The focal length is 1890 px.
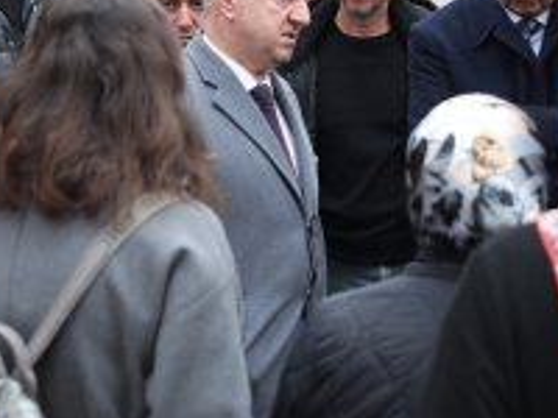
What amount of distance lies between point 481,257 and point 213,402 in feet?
2.37

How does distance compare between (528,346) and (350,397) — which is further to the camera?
(350,397)

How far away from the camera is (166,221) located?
10.9 feet

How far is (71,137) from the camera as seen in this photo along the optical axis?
331 centimetres

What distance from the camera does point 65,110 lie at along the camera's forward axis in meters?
3.34

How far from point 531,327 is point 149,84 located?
0.99 metres

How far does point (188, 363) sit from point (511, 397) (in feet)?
2.38

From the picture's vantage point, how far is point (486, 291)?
2707mm

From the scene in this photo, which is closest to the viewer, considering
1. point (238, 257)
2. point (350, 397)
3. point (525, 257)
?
point (525, 257)

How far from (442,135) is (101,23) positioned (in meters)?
0.72

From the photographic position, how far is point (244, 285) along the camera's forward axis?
477cm

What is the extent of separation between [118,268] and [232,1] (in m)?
1.95

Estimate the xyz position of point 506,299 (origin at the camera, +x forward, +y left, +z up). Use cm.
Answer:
(270, -32, -13)

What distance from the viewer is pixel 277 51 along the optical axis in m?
5.10

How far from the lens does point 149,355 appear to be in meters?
3.31

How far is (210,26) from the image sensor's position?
519 cm

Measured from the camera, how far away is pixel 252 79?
5.09m

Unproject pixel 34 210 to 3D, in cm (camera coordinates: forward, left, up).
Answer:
(335, 43, 0)

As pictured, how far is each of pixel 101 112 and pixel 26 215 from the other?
0.23m

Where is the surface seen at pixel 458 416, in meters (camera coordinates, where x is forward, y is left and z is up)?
(2.73, -0.26, -0.30)

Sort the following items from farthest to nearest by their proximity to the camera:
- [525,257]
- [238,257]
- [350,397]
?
[238,257] > [350,397] > [525,257]

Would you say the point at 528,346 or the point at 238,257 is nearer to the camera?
the point at 528,346

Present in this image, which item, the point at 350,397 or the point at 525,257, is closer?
the point at 525,257
